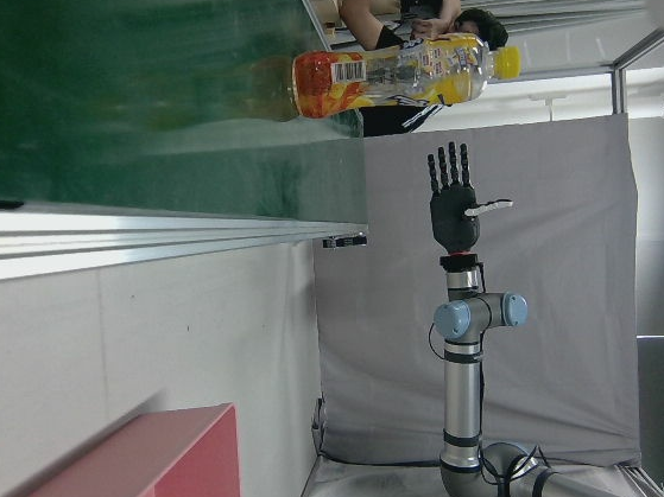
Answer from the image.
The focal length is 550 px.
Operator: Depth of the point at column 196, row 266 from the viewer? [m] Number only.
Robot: 0.787
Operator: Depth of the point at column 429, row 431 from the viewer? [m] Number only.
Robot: 1.659
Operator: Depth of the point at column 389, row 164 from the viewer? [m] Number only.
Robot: 1.642
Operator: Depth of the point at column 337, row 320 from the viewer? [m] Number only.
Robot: 1.686
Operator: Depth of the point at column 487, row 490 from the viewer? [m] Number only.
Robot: 1.193
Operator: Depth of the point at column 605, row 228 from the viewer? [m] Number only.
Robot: 1.570
